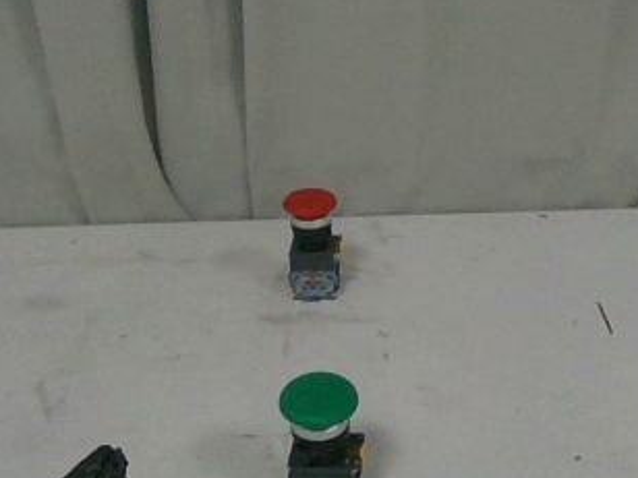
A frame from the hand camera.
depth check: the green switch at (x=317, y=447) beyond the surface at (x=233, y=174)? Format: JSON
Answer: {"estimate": false}
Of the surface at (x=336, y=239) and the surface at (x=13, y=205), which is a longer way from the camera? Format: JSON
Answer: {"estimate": "surface at (x=13, y=205)"}
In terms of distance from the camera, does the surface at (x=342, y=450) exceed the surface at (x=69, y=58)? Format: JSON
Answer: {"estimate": false}
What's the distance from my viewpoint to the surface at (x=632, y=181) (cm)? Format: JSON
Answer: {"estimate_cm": 69.1}
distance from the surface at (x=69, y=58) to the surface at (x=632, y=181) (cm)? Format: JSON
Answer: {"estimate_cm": 46.6}
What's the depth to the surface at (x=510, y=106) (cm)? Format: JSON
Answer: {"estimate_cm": 64.9}
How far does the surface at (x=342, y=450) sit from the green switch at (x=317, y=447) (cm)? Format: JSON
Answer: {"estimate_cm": 1.6}
